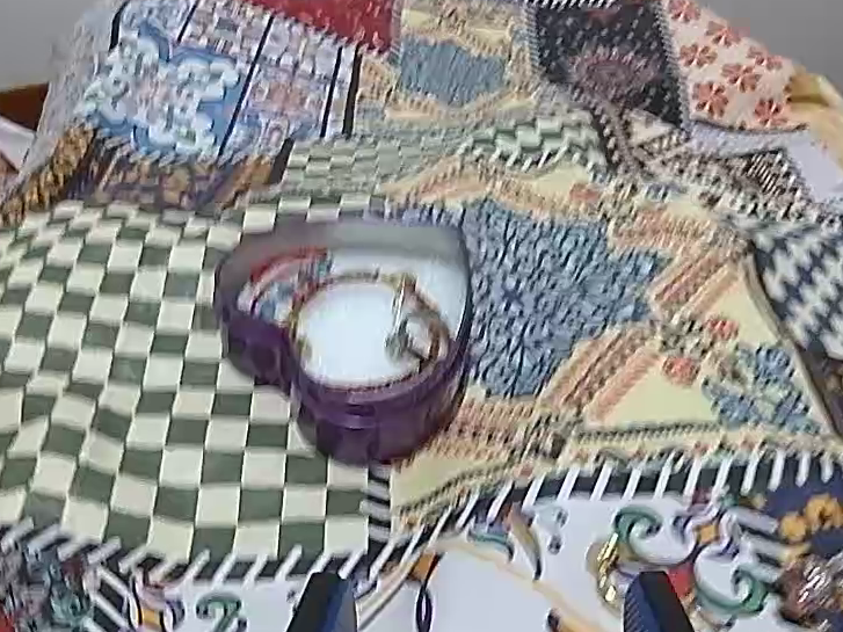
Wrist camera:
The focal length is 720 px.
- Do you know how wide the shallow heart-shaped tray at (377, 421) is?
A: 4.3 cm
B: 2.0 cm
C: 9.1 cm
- C: 9.1 cm
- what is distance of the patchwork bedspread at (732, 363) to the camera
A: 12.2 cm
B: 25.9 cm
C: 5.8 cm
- B: 25.9 cm
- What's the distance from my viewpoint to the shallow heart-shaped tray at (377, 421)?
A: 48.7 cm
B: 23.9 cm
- B: 23.9 cm
